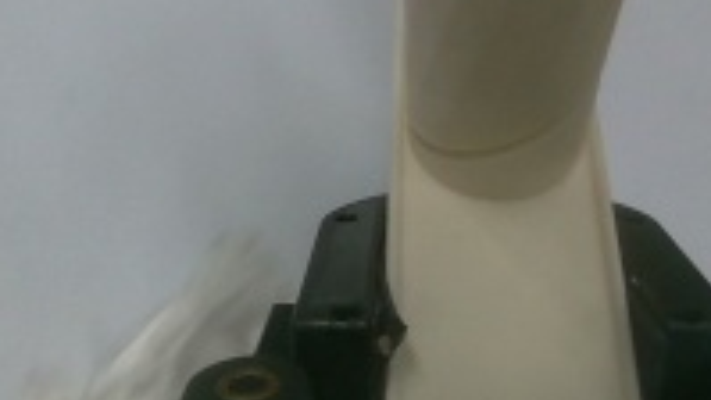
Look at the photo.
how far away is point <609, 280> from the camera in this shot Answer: Roughly 8.5 centimetres from the viewpoint.
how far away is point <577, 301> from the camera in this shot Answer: Roughly 8.4 centimetres from the viewpoint.
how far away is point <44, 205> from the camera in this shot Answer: Roughly 17.7 centimetres from the viewpoint.
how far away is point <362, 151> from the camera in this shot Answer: Roughly 20.5 centimetres from the viewpoint.
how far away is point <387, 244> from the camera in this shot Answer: Roughly 9.1 centimetres from the viewpoint.
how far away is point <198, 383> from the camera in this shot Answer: Roughly 7.5 centimetres from the viewpoint.
